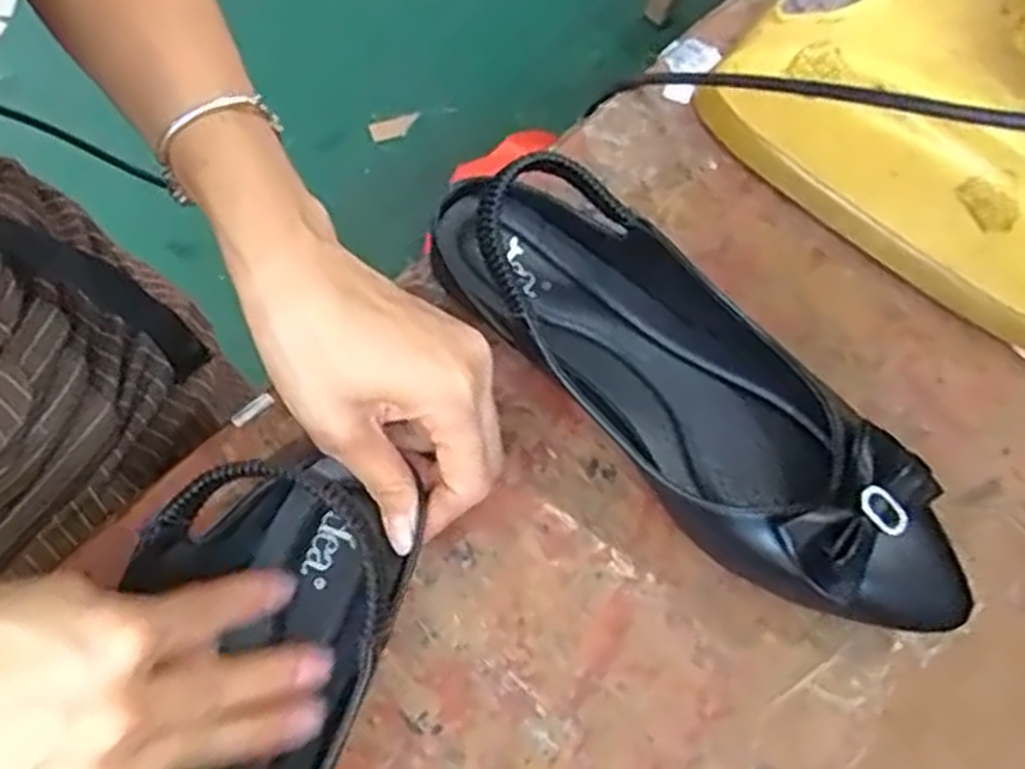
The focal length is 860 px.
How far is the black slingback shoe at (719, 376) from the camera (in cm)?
35.2
